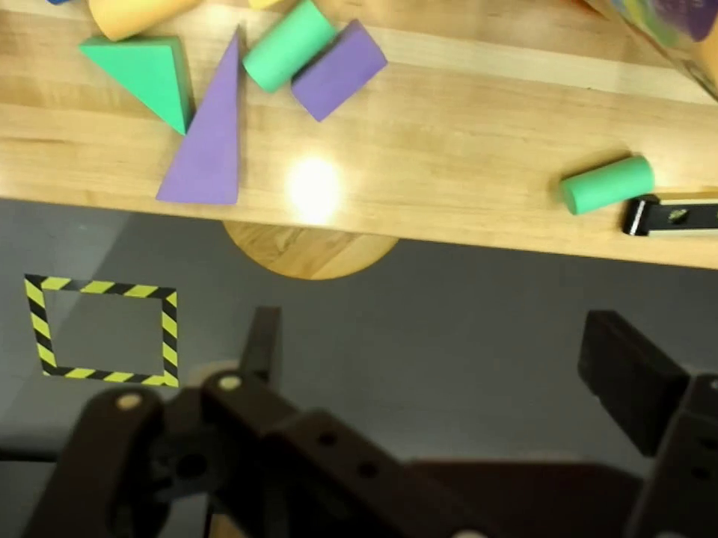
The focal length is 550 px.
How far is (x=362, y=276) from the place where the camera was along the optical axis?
73.01 inches

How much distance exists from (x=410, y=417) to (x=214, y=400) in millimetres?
2252

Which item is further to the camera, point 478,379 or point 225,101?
point 478,379

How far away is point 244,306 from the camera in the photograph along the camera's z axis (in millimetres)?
1901

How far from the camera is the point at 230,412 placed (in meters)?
0.103

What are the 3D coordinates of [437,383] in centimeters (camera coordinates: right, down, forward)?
(30.6, 44.9, 215.9)

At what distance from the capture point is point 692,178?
56.6cm

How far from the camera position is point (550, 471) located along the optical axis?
0.094m

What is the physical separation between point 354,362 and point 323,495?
2.023m

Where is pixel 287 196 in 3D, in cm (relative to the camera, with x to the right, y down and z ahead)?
(-7.1, -7.3, 54.3)

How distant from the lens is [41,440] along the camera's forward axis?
2.186 m

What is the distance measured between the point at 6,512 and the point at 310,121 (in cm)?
233.6

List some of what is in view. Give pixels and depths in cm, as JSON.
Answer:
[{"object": "bright green cylinder", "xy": [607, 184], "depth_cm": 52.3}, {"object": "purple triangle", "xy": [209, 143], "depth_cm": 46.7}]

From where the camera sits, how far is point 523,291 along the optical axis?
75.04 inches

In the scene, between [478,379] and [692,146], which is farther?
[478,379]

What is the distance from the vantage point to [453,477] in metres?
0.091

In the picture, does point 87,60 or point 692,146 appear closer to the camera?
point 87,60

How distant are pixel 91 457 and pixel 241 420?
0.084ft
